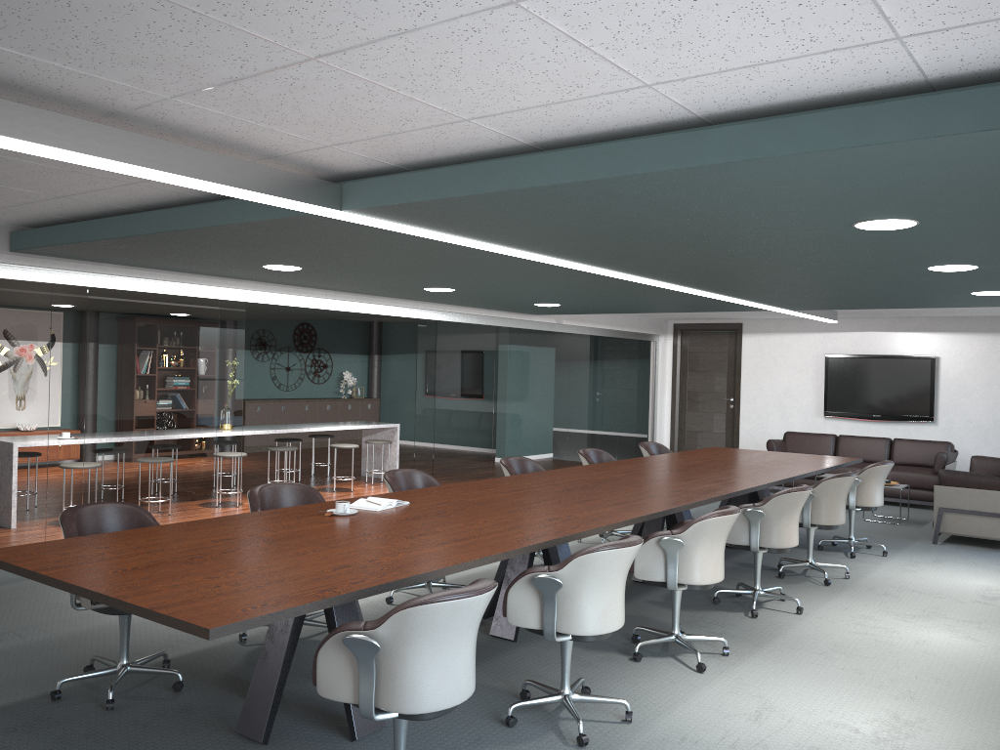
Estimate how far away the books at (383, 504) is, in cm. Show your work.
Endpoints: (355, 500), (408, 505)
Physical span ≈ 26.3 cm
Span in pixels = √((408 - 355)² + (505 - 500)²) = 53 px
Focal length ≈ 870 px
Depth = focal length × physical span / span in pixels = 870 × 26.3 / 53 = 431.7 cm
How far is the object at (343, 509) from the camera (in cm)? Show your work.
Endpoints: (325, 511), (358, 511)
Physical span ≈ 15.2 cm
Span in pixels = 358 - 325 = 33 px
Depth = focal length × physical span / span in pixels = 870 × 15.2 / 33 = 400.7 cm
